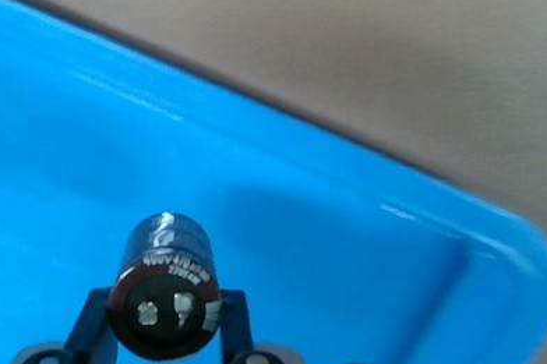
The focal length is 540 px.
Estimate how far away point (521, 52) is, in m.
0.207
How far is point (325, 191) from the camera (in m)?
0.231
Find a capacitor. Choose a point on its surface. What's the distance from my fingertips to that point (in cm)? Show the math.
Where the fingertips would meet: pixel (165, 340), depth ≈ 16.4 cm
Capacitor: pixel (162, 287), depth ≈ 14.4 cm
Ahead = object depth − fingertip depth = 14.4 − 16.4 = -2.0 cm
Right of the fingertips ≈ 0.0 cm
Down from the fingertips ≈ -2.2 cm
Total distance = √(ahead² + right² + down²) = √((-2.0)² + 0.0² + (-2.2)²) = 3.0 cm
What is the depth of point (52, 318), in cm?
26.7
